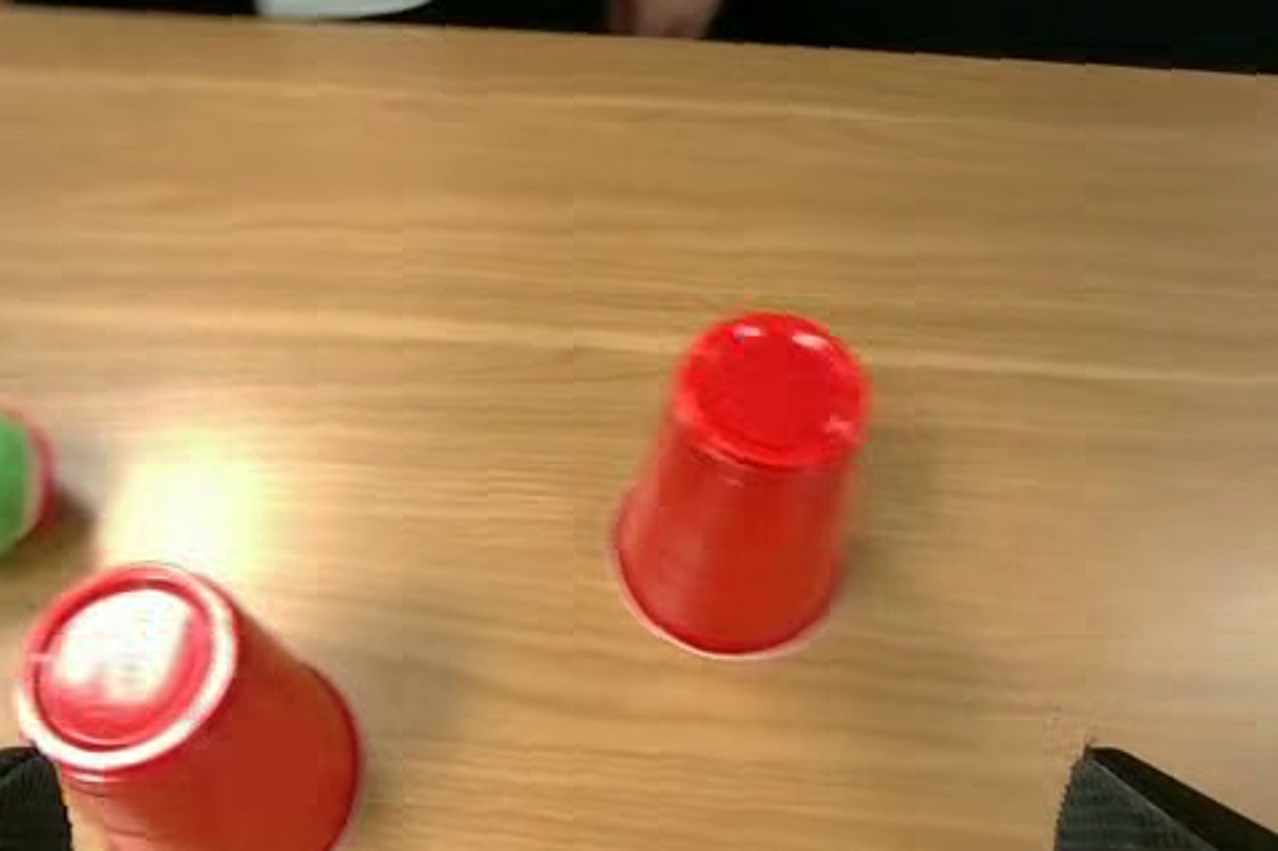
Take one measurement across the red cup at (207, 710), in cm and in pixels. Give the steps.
Physical size ~ 6.9 cm
Edge pixels: (105, 832), (268, 638)
Size in the image = sqrt((268 - 105)**2 + (832 - 638)**2) = 253 px
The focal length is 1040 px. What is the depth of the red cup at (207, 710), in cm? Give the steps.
Depth = focal length * physical size / size in the image = 1040 * 6.9 / 253 = 28.4 cm
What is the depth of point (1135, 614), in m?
0.41
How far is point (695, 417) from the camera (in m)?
0.33
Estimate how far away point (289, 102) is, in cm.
58.5
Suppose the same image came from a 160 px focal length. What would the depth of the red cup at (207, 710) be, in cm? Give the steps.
Depth = focal length * physical size / size in the image = 160 * 6.9 / 253 = 4.4 cm
